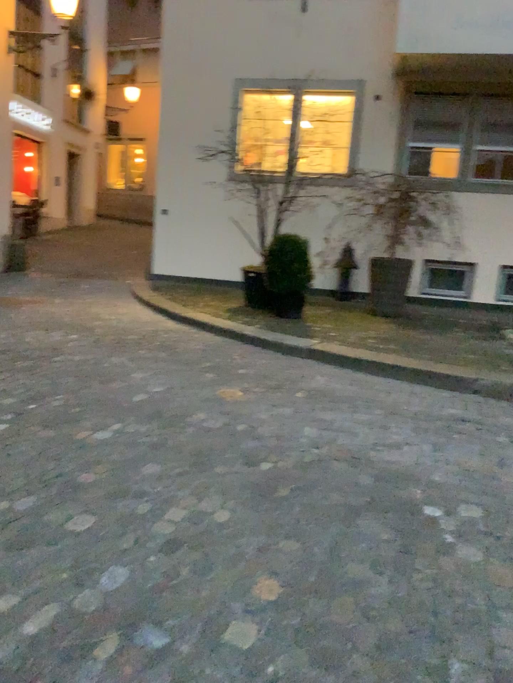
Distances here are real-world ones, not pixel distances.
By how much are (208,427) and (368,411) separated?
1205 mm

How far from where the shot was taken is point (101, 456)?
9.41 feet

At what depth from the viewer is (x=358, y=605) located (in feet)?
6.27

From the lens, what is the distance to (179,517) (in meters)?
2.37

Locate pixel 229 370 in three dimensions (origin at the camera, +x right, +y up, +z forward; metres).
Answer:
(-0.21, -0.30, 4.62)

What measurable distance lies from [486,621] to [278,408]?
6.80 feet

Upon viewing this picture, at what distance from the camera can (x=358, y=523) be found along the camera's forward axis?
245 centimetres

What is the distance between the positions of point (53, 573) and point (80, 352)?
10.2 ft

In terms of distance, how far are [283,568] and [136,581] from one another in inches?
20.8

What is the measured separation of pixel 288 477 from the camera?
2.82 m

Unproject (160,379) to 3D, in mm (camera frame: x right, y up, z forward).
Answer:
(-711, -336, 4227)

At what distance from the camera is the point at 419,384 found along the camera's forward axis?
490 centimetres

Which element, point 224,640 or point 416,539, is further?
point 416,539

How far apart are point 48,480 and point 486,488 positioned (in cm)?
214

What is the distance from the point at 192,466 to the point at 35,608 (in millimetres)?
1149

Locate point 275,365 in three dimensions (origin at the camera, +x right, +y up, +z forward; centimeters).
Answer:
(17, -28, 494)

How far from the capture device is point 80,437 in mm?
3072

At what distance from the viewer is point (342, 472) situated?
9.63ft

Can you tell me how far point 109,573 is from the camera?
6.45ft
